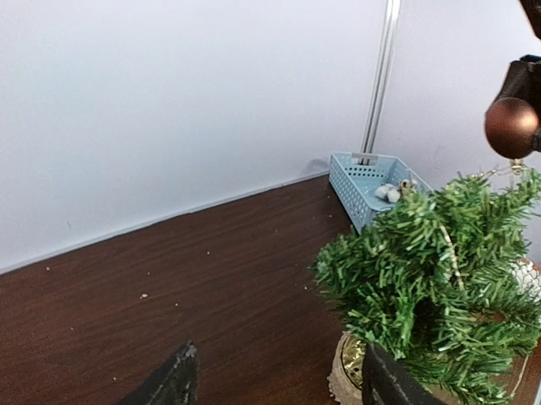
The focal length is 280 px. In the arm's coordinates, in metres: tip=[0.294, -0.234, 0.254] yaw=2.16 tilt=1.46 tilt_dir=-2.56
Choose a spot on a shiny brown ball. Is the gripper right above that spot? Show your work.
Shiny brown ball: at (511, 120)
Going straight down, the gripper lands: below the image
Gap right in the image: about 0.155 m
Gap up in the image: about 0.106 m
Image right, in the arm's axes = (cos(yaw), sin(yaw)) = (cos(2.16), sin(2.16)) = (-0.556, 0.831)
Image up, in the arm's axes = (-sin(yaw), cos(yaw)) = (-0.831, -0.556)
Move = gap right * image right + gap up * image up = 0.155 * (-0.556, 0.831) + 0.106 * (-0.831, -0.556) = (-0.174, 0.070) m
Goal = tip + move = (0.294, -0.234) + (-0.174, 0.070) = (0.120, -0.164) m
Distance to move = sqrt((-0.174)^2 + 0.070^2) = 0.188 m
Lined up (within 0.02 m)? 0.188 >= 0.02, so no
